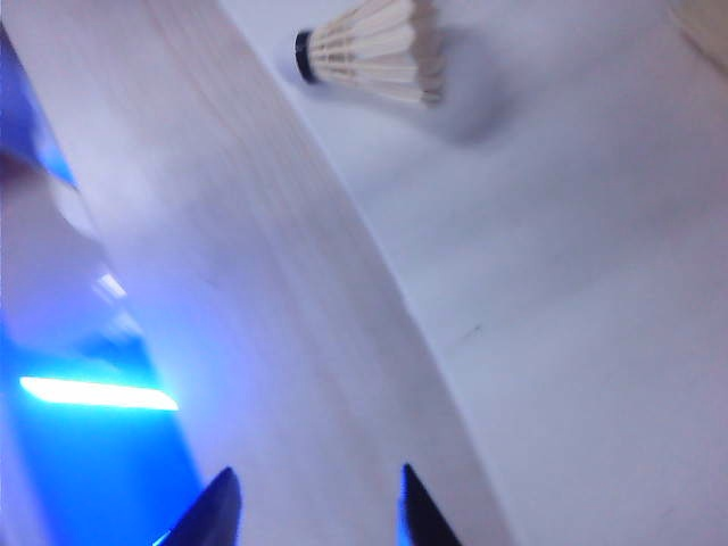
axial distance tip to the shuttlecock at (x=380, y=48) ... 8 in
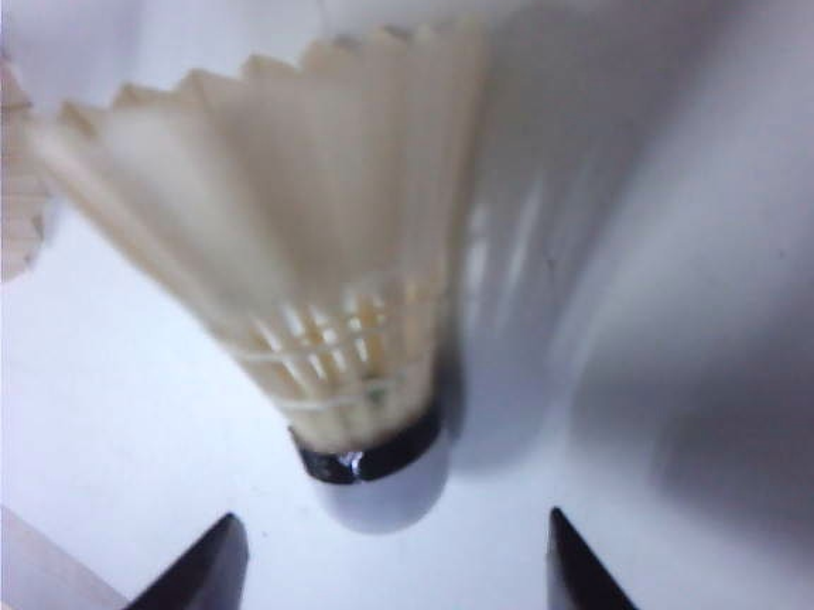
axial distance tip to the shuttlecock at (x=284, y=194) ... 1 in
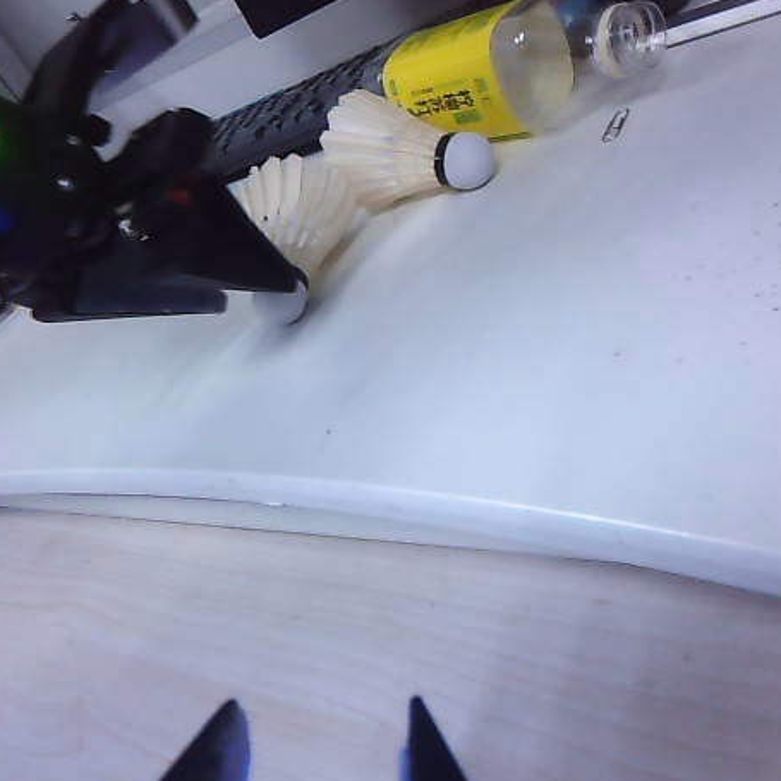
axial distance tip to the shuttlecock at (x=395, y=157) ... 13 in
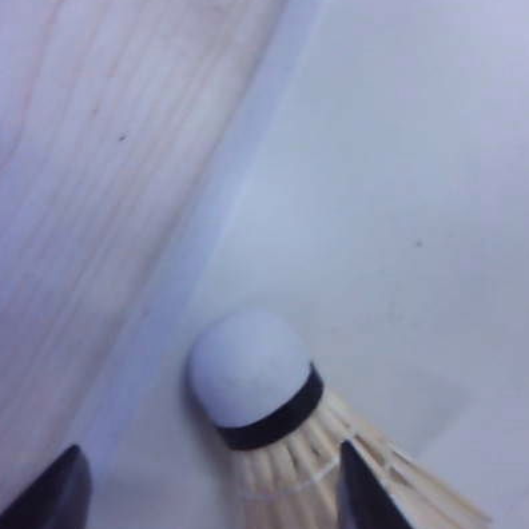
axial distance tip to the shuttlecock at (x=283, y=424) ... 1 in
